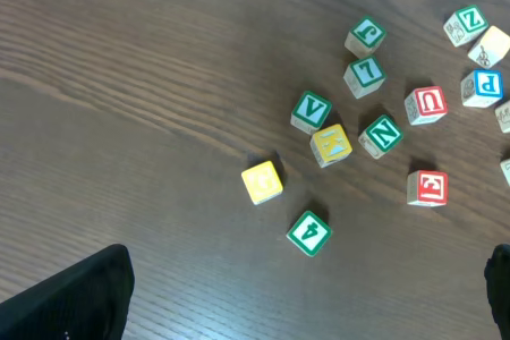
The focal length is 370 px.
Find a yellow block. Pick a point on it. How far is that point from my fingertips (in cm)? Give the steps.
Where the fingertips would meet: at (302, 266), depth ≈ 9.5 cm
Yellow block: at (264, 187), depth ≈ 33.7 cm
Ahead = object depth - fingertip depth = 33.7 - 9.5 = 24.2 cm
Right of the fingertips ≈ -3.7 cm
Down from the fingertips ≈ 1.3 cm
Distance = √(ahead² + right² + down²) = √(24.2² + (-3.7)² + 1.3²) = 24.5 cm
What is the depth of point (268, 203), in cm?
36.3
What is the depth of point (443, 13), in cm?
44.2
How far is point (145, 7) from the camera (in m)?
0.408
